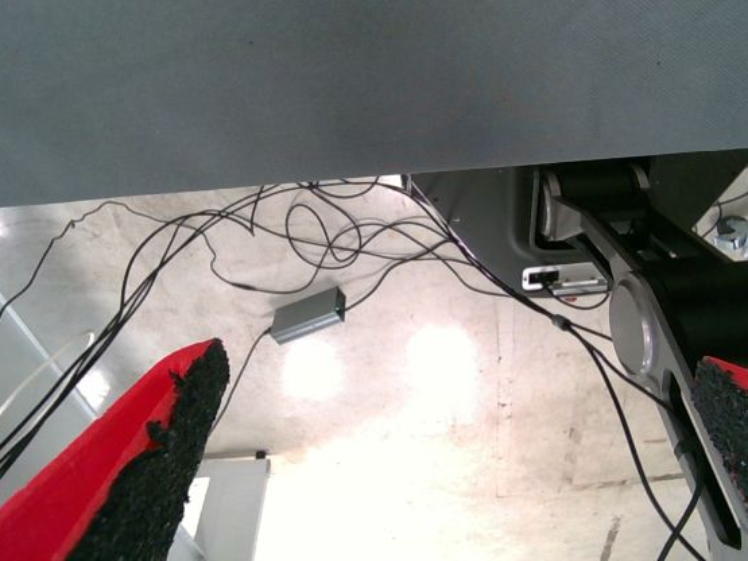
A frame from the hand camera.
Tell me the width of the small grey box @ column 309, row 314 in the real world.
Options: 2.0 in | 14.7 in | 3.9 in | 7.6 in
3.9 in
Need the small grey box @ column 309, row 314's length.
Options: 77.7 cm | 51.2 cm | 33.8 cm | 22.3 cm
22.3 cm
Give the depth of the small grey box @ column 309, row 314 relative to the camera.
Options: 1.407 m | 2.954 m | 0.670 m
1.407 m
